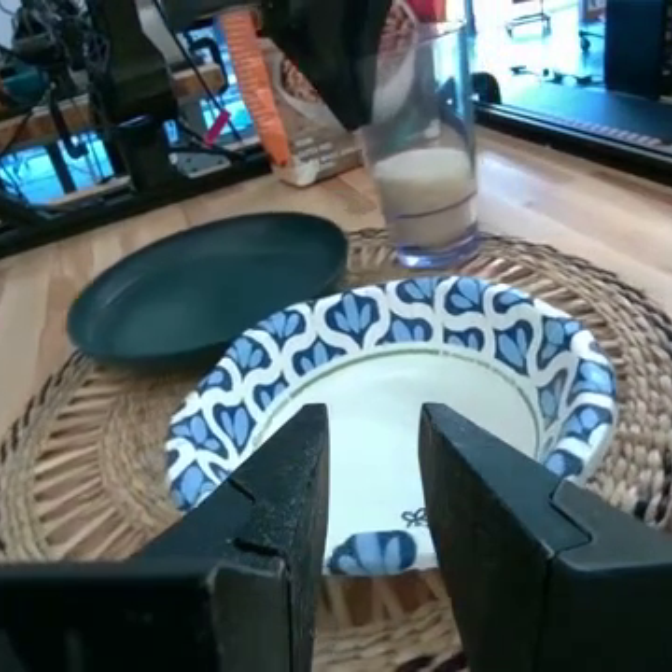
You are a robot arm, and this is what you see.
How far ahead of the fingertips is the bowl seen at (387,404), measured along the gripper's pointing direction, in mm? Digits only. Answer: 173
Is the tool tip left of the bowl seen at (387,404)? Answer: yes
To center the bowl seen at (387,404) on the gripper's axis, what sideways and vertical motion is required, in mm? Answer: right 21, down 81
